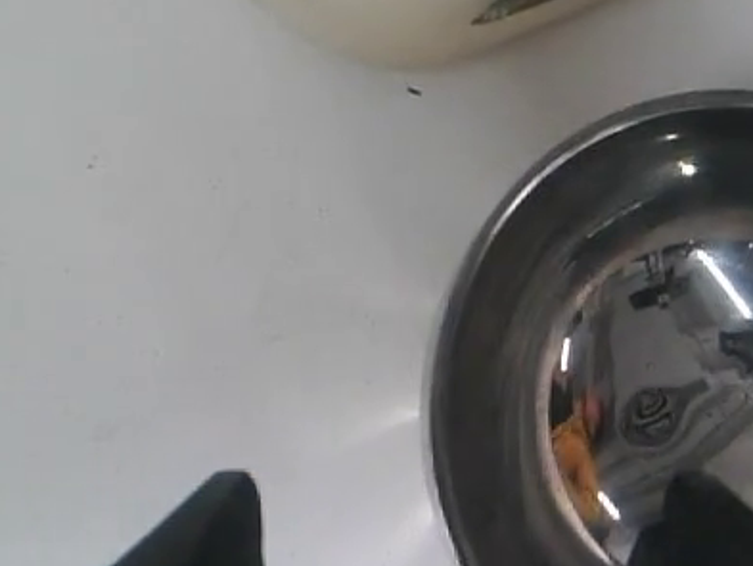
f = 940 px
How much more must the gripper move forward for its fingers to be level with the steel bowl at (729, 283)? 3.1 inches
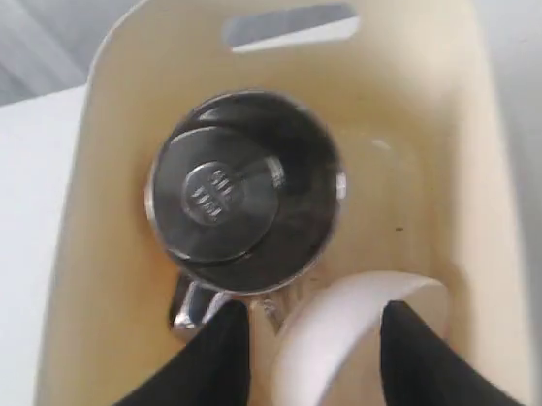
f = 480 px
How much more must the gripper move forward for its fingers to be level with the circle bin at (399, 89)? 8.3 inches
